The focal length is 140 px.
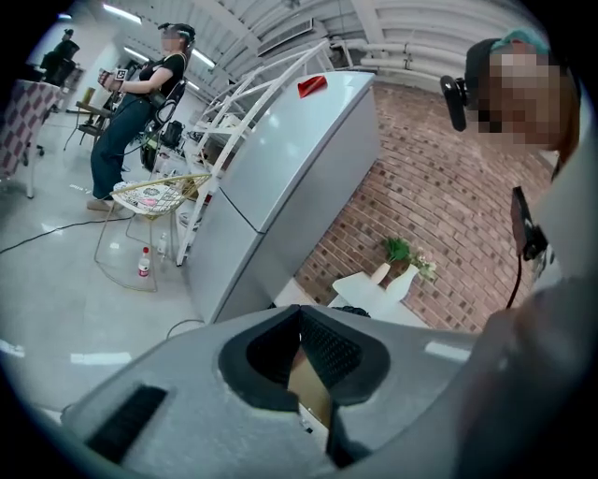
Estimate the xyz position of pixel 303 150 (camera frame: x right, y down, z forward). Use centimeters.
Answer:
(1.5, -30.6, 44.6)

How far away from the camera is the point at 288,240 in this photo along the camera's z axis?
0.679m

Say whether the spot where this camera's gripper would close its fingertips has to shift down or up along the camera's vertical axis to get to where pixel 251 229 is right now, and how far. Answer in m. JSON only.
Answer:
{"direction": "up", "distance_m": 0.084}

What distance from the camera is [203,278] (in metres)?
0.677

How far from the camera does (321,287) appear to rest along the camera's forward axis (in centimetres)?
94.8

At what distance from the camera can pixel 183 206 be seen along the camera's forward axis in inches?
43.29

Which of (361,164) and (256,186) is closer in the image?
(256,186)

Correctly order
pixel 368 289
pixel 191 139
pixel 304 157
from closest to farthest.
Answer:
pixel 304 157 < pixel 368 289 < pixel 191 139

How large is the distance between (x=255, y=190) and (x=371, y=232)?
723 millimetres

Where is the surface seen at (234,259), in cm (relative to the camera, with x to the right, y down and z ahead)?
(-26.1, 8.9, 54.5)

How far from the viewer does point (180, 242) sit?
0.863 metres

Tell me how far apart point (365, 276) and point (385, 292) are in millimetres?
137

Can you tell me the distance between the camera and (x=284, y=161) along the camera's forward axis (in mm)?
481

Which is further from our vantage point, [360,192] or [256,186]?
[360,192]

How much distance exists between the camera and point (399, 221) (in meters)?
0.761

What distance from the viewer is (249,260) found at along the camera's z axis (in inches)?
22.31

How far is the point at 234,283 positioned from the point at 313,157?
2.004ft

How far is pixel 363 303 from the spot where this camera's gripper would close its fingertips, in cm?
32.3

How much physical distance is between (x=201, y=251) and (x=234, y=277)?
34.7cm

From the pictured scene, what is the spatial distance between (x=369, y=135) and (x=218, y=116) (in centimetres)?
151.4

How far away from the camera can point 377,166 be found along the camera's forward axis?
0.872 meters

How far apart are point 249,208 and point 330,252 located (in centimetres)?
63.3

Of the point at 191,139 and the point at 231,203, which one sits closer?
the point at 231,203

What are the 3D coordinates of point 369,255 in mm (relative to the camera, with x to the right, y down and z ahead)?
(443, 113, 825)

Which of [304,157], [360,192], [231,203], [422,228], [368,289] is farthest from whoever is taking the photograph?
[360,192]

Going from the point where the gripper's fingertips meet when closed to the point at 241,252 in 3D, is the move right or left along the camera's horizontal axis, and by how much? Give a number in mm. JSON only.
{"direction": "left", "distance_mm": 232}

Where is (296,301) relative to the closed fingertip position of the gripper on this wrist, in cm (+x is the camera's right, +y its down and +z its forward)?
(-2.3, 41.7, 87.4)
